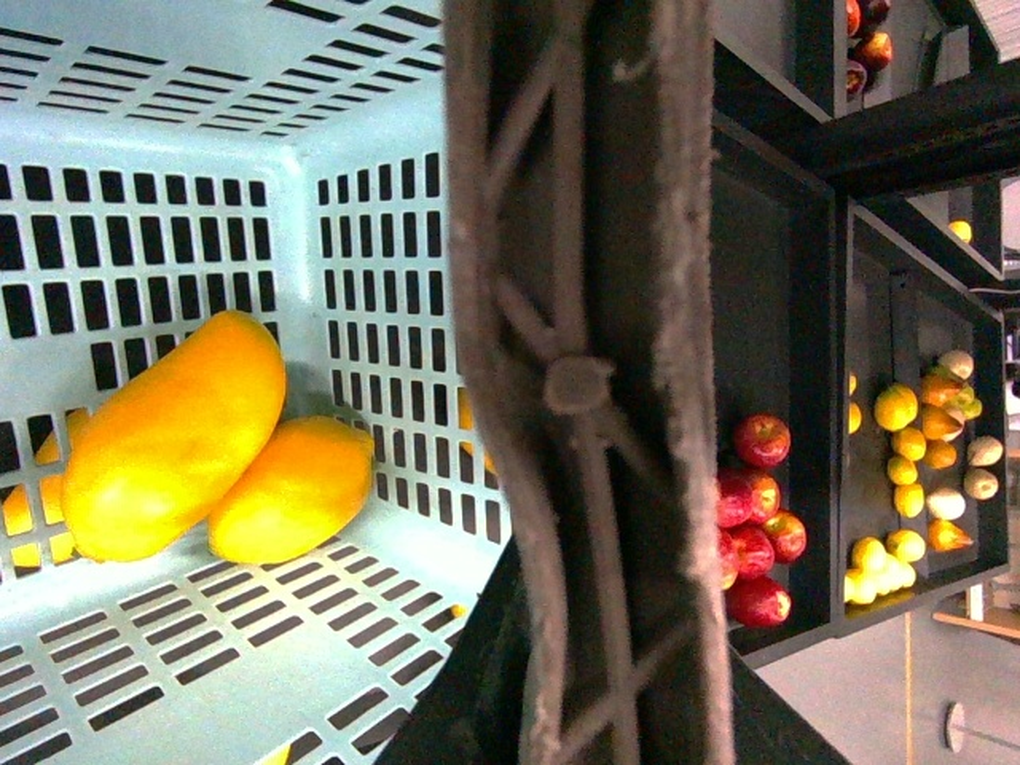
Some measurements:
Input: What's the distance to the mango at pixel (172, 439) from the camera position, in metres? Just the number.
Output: 0.24
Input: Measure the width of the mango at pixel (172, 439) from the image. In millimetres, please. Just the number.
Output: 60
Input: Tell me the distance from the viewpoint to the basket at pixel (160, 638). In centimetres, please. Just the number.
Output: 25
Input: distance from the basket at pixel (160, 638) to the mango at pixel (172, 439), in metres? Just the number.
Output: 0.08
